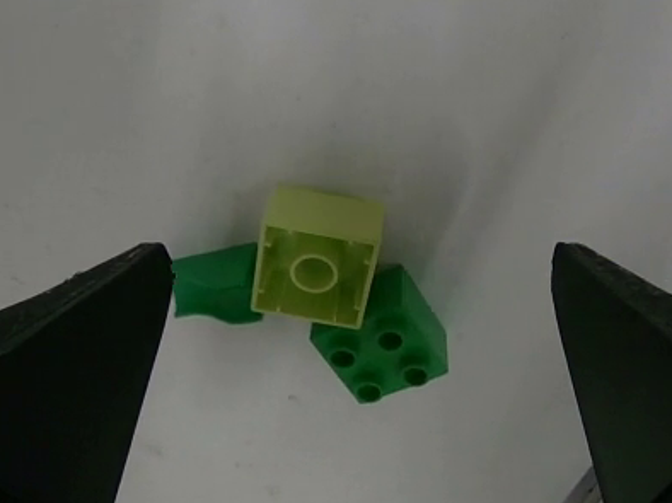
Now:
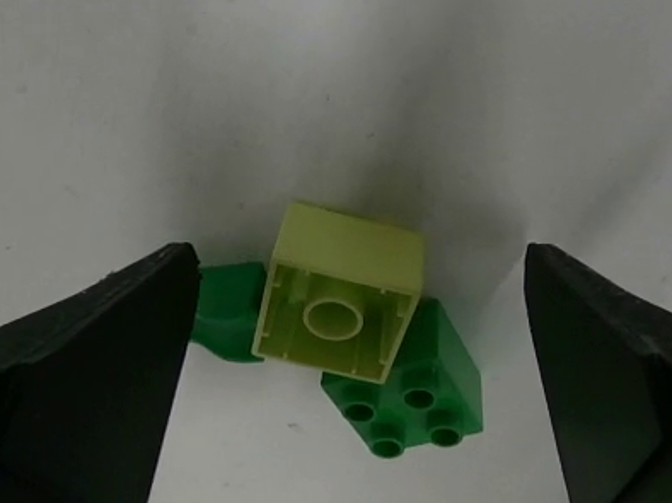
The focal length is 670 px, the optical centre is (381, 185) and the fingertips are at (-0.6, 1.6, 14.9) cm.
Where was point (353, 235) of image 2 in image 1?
[325, 203]
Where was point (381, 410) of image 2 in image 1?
[362, 359]
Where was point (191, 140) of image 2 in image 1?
[193, 140]
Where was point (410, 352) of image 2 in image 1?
[380, 300]
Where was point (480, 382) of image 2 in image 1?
[443, 329]
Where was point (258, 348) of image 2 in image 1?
[256, 304]
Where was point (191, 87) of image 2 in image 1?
[192, 98]
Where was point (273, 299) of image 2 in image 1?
[266, 258]
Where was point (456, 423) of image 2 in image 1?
[423, 363]
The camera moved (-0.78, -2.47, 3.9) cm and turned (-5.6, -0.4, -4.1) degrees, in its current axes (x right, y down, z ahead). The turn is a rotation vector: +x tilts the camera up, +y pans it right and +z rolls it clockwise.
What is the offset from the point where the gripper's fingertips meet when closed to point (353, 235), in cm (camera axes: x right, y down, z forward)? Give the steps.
Match in image 1: (325, 203)
Lens distortion: small
With the camera's turn undone = (325, 203) rotated by (5.6, 0.4, 4.1) degrees = (331, 134)
Disparity in y = 134 - 235 = -101 px
Pixels from centre = 134 - 185 = -51 px
Depth = (focal length · move down - pixels from centre · move ahead) / disparity = (670 · (-2.47) - (-51) · 3.9) / (-101) = (-1654.9 - (-198.9)) / (-101) = -1456 / (-101) = 14.4 cm
Right of the camera = (x - centre x) · depth / focal length = (353 - 381) · 14.4 / 670 = -0.6 cm
Down from the camera = (y - centre y) · depth / focal length = (235 - 185) · 14.4 / 670 = 1.1 cm
Offset = (right, down, depth) - fingertips = (-0.6, 1.1, 14.4) - (-0.6, 1.6, 14.9) = (0.0, -0.5, -0.5) cm
Between the fingers? yes
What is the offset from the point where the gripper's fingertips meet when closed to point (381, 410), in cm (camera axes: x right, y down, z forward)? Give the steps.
Match in image 1: (362, 359)
Lens distortion: small
With the camera's turn undone = (362, 359) rotated by (5.6, 0.4, 4.1) degrees = (357, 289)
Disparity in y = 289 - 410 = -121 px
Pixels from centre = 289 - 185 = 104 px
Depth = (focal length · move down - pixels from centre · move ahead) / disparity = (670 · (-2.47) - 104 · 3.9) / (-121) = (-1654.9 - 405.6) / (-121) = -2060.5 / (-121) = 17.0 cm
Right of the camera = (x - centre x) · depth / focal length = (381 - 381) · 17.0 / 670 = 0.0 cm
Down from the camera = (y - centre y) · depth / focal length = (410 - 185) · 17.0 / 670 = 5.7 cm
Offset = (right, down, depth) - fingertips = (0.0, 5.7, 17.0) - (-0.6, 1.6, 14.9) = (0.6, 4.1, 2.1) cm
Between the fingers? no
